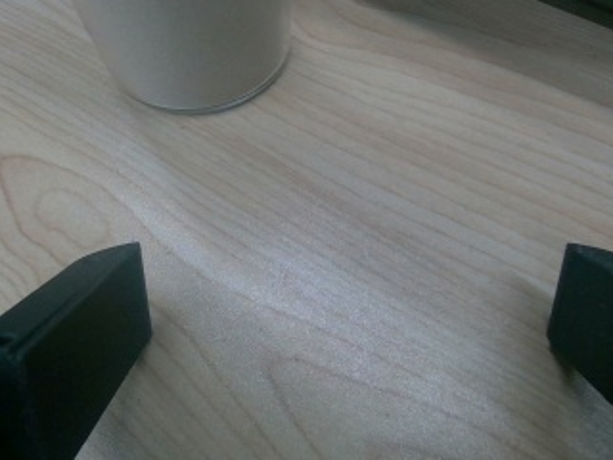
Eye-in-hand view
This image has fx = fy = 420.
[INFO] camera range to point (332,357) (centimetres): 8.5
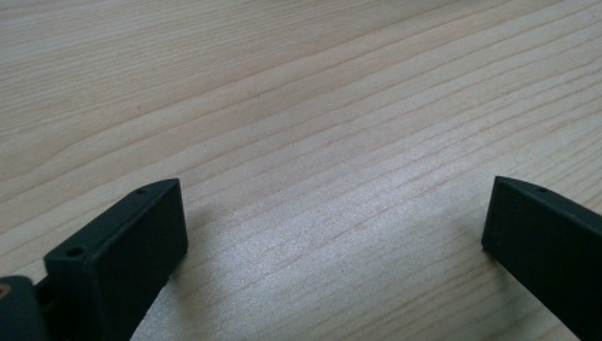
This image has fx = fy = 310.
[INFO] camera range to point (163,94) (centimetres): 16.7
